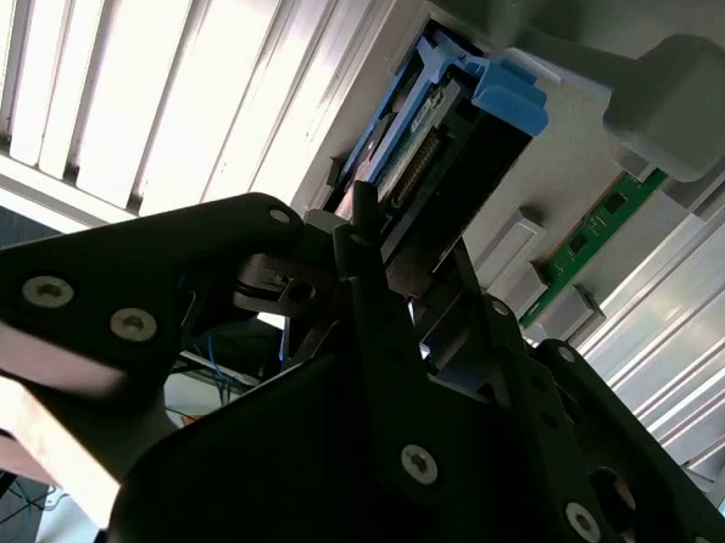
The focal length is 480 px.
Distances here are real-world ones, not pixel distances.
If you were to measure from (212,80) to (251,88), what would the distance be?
0.070 ft

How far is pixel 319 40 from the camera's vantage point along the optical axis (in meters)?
0.25

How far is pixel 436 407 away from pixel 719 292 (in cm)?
32.8

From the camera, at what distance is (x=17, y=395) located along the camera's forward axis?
6.7cm

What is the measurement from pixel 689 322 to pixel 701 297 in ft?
0.07

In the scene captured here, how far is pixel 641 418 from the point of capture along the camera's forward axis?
37.6cm

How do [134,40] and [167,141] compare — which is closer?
[134,40]

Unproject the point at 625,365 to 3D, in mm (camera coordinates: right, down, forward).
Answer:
(193, 69, 351)

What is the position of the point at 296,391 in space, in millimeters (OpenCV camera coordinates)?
(-11, 19, 78)

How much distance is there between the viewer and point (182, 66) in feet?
0.84

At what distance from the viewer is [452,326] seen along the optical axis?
12.9 centimetres

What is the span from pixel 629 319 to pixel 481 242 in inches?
5.04

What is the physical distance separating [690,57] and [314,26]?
180mm

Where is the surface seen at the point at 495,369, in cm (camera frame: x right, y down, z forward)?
(2.8, 2.1, 10.2)

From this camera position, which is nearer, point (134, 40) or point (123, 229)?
point (123, 229)

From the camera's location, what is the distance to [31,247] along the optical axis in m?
0.07

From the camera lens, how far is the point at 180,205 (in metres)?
0.30

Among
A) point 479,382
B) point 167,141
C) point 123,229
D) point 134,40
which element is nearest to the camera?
point 123,229

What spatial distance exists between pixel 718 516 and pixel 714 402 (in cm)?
34.7

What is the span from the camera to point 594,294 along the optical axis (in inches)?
12.21

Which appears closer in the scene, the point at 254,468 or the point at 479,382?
the point at 254,468

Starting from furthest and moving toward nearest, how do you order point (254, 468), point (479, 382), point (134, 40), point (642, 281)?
point (642, 281) > point (134, 40) > point (479, 382) > point (254, 468)

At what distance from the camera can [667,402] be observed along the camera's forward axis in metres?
0.37
